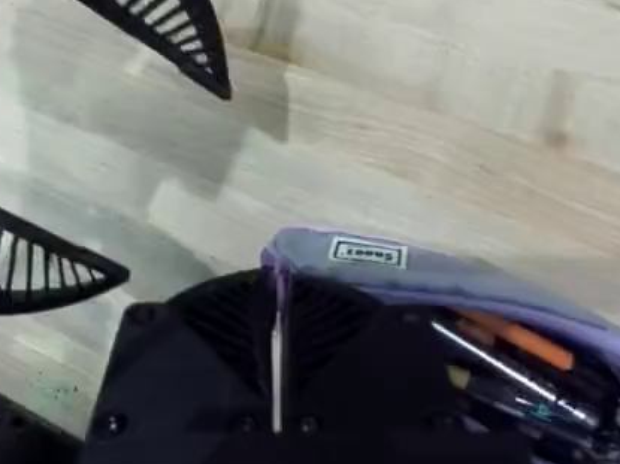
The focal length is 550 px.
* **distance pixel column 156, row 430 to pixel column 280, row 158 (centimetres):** 26.4
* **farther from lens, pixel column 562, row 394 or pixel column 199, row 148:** pixel column 199, row 148
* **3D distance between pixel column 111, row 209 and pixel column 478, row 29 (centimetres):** 26.7
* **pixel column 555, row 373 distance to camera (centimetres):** 28.5
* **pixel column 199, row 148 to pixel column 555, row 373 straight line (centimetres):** 25.0
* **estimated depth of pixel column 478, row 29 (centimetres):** 34.5
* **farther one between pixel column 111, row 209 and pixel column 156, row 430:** pixel column 111, row 209
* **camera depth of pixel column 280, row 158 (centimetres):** 35.7
